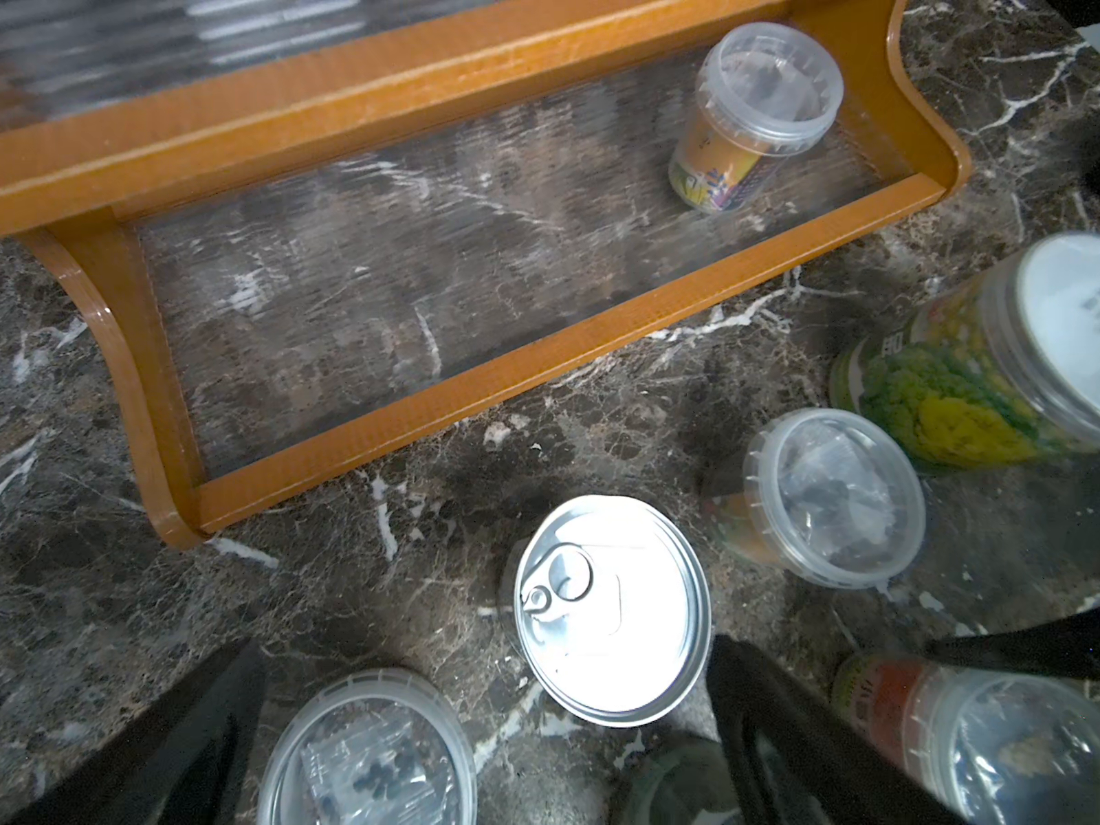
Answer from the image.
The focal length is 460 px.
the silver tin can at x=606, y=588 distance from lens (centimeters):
17.6
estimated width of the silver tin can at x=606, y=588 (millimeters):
75
